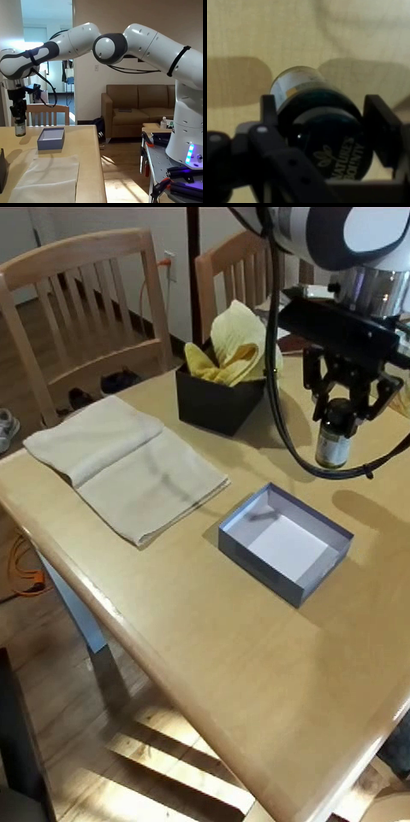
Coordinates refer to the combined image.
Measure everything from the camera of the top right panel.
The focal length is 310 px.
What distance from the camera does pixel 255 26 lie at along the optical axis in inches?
11.47

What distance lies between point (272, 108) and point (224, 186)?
4.5 cm

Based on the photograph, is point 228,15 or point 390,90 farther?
point 390,90

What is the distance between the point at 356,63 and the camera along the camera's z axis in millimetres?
317

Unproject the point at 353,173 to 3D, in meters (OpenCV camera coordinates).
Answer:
(0.020, 0.034, 0.150)

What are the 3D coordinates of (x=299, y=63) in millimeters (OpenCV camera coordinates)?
(-10, -38, 309)

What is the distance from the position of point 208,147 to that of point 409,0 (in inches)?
10.24

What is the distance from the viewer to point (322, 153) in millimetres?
144

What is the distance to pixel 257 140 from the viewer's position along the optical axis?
11.7 centimetres

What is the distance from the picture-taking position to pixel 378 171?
362mm

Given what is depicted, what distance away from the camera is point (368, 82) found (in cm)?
32.5

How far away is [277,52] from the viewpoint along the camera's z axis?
0.302 m

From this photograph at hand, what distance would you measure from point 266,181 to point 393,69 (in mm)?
248

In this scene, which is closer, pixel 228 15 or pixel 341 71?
pixel 228 15

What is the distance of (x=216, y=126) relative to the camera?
32.0 cm

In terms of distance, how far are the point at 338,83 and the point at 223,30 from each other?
0.128m
